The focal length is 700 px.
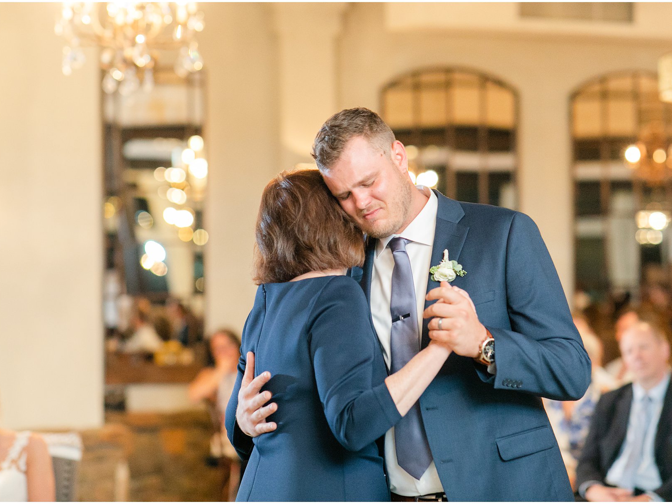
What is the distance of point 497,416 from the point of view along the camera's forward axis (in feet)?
5.62

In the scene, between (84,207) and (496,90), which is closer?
(84,207)

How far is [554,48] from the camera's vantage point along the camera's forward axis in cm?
837

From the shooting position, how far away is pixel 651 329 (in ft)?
13.8

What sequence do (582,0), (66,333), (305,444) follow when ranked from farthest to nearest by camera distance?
(582,0)
(66,333)
(305,444)

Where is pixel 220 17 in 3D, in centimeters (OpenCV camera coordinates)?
(-129, -262, 782)

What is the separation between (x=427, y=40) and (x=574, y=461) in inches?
207

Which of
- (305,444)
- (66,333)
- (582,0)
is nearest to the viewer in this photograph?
(305,444)

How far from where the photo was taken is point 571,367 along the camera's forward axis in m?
1.64

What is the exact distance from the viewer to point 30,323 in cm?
487

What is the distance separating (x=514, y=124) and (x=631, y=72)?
1.61 meters

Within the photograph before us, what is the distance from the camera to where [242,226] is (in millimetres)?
7775

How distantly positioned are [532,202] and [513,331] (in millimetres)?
6861

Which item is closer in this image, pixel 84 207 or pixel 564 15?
pixel 84 207

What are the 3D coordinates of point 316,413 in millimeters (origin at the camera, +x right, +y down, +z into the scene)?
(-45, 368, 1596)

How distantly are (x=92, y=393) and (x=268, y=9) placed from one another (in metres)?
4.88

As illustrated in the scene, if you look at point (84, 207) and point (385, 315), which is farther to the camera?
point (84, 207)

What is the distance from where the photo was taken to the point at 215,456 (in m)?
6.08

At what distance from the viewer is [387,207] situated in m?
1.77

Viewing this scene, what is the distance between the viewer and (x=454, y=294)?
1503mm

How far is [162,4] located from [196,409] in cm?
439

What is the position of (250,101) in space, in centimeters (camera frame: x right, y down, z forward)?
(-96, -169, 787)

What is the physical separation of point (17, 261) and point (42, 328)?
49 centimetres
